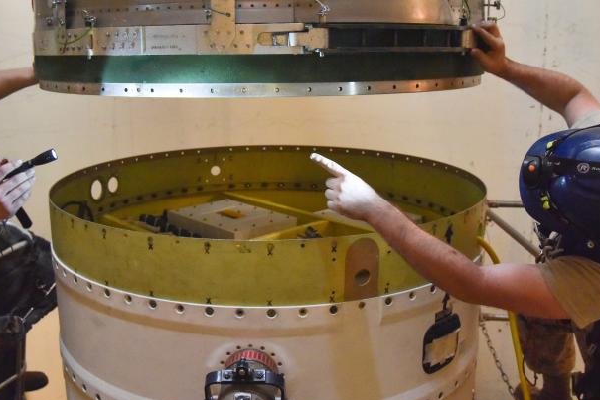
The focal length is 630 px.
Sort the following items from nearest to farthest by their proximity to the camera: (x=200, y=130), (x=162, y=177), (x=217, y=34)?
(x=217, y=34) → (x=162, y=177) → (x=200, y=130)

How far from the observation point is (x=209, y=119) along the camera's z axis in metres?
3.72

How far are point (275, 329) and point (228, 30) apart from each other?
2.51 ft

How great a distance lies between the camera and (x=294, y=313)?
1596 millimetres

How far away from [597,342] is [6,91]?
2.35 metres

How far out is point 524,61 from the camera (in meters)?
3.44

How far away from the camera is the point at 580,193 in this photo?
1507 mm

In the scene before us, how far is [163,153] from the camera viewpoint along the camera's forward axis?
2.62 metres

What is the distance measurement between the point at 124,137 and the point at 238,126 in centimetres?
68

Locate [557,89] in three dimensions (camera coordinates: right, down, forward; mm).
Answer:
(924, -399, 2317)

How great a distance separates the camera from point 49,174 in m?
3.47

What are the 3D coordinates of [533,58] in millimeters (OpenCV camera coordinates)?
(1243, -760, 3418)

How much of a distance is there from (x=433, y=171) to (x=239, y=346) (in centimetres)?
118

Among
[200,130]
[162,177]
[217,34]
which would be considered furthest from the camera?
[200,130]

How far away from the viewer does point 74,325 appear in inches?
72.8

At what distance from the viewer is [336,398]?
66.1 inches

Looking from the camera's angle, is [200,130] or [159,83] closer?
[159,83]

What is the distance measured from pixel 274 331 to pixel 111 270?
0.47m

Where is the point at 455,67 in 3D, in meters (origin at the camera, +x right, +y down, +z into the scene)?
(0.46, -0.40, 1.91)

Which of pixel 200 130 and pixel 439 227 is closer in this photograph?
pixel 439 227

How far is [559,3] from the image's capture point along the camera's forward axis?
3312 mm

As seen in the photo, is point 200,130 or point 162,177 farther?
point 200,130

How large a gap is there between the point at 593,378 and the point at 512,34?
6.69ft
